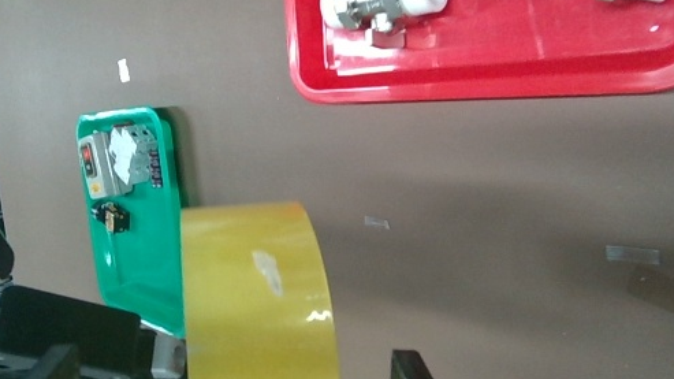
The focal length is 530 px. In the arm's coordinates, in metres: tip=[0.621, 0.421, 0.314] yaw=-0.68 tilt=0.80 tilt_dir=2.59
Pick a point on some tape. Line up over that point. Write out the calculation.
Tape: pixel (260, 330)
Where the gripper would land: (568, 183)
Gap right in the picture ≈ -0.026 m
Gap up in the picture ≈ -0.014 m
Picture right, in the arm's axes = (cos(yaw), sin(yaw)) = (cos(-0.68), sin(-0.68)) = (0.778, -0.629)
Picture up, in the arm's axes = (-sin(yaw), cos(yaw)) = (0.629, 0.778)
Move = gap right × picture right + gap up × picture up = -0.026 × (0.778, -0.629) + (-0.014) × (0.629, 0.778) = (-0.029, 0.005) m
Target = tip + move = (0.621, 0.421) + (-0.029, 0.005) = (0.592, 0.426) m
Distance to move = √((-0.029)² + 0.005²) = 0.029 m
Lined up before the move (within 0.02 m)? 0.029 ≥ 0.02, so no
